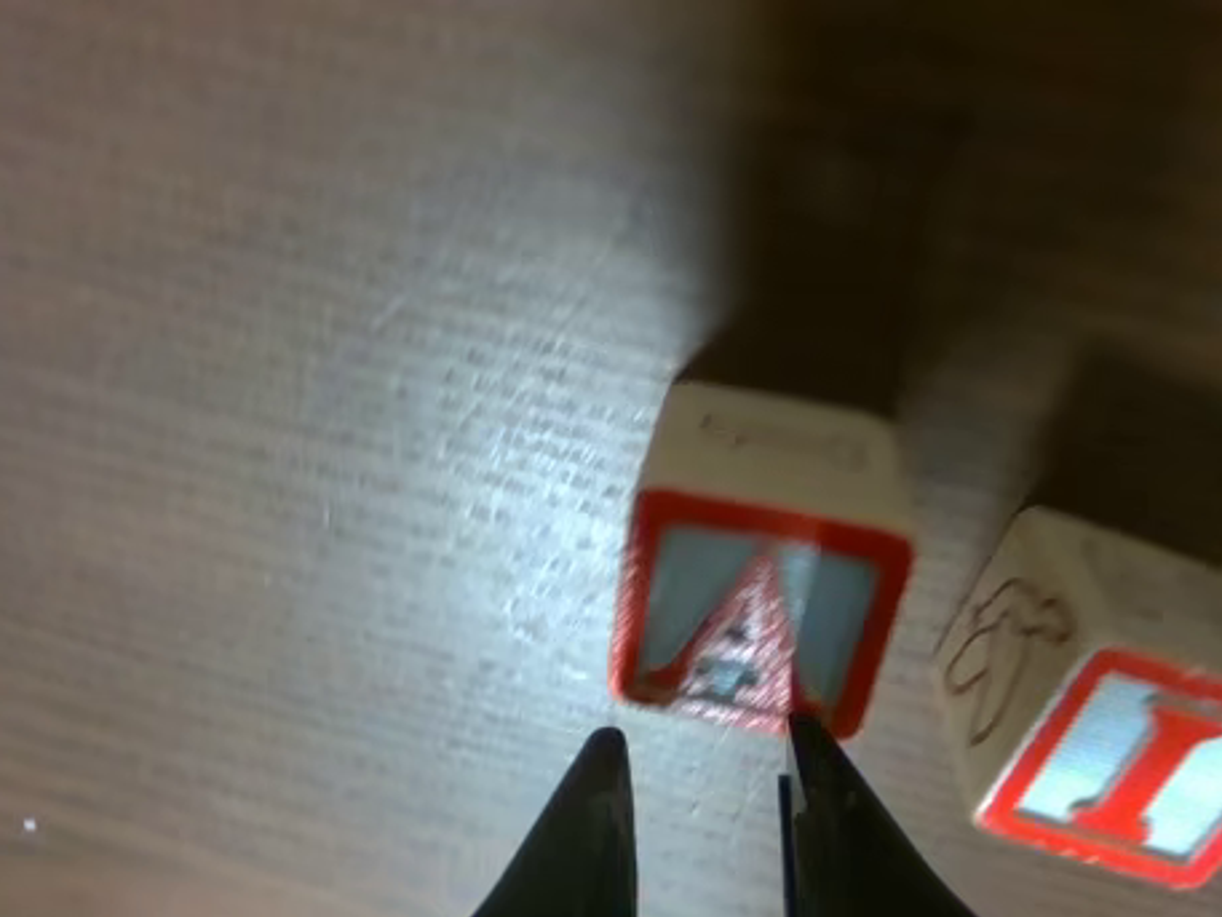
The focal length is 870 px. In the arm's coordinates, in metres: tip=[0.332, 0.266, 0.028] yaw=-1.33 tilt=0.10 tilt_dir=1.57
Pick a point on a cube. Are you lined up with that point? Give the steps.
Cube: at (766, 562)
Where the gripper would land: (709, 613)
Gap right in the image ≈ 0.008 m
Gap up in the image ≈ 0.026 m
Image right, in the arm's axes = (cos(yaw), sin(yaw)) = (cos(-1.33), sin(-1.33)) = (0.238, -0.971)
Image up, in the arm's axes = (-sin(yaw), cos(yaw)) = (0.971, 0.238)
Move = gap right · image right + gap up · image up = 0.008 · (0.238, -0.971) + 0.026 · (0.971, 0.238) = (0.027, -0.002) m
New position = tip + move = (0.332, 0.266) + (0.027, -0.002) = (0.359, 0.264) m
Distance to move = √(0.027² + (-0.002)²) = 0.027 m
Lined up (within 0.02 m)? 0.027 ≥ 0.02, so no
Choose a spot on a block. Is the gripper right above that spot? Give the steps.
Block: at (1140, 731)
Where the gripper would land: (709, 613)
Gap right in the image ≈ 0.050 m
Gap up in the image ≈ 0.006 m, after correcting for the viewing angle (in raw pixels, the point is below the landing spot)
Image right, in the arm's axes = (cos(yaw), sin(yaw)) = (cos(-1.33), sin(-1.33)) = (0.238, -0.971)
Image up, in the arm's axes = (-sin(yaw), cos(yaw)) = (0.971, 0.238)
Move = gap right · image right + gap up · image up = 0.050 · (0.238, -0.971) + 0.006 · (0.971, 0.238) = (0.018, -0.047) m
New position = tip + move = (0.332, 0.266) + (0.018, -0.047) = (0.350, 0.219) m
Distance to move = √(0.018² + (-0.047)²) = 0.050 m
Lined up (within 0.02 m)? 0.050 ≥ 0.02, so no
